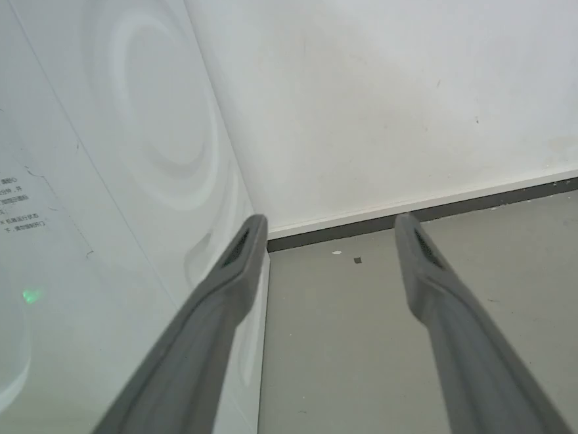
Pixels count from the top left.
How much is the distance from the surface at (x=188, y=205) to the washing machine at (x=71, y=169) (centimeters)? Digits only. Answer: 19
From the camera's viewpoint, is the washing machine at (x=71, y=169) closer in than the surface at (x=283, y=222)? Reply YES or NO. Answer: YES.
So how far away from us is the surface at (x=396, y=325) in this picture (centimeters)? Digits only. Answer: 61
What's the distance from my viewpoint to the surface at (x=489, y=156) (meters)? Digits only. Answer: 0.75
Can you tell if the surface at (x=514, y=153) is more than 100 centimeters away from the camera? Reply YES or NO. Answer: NO.
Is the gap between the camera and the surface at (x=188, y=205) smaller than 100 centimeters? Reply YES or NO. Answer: YES.
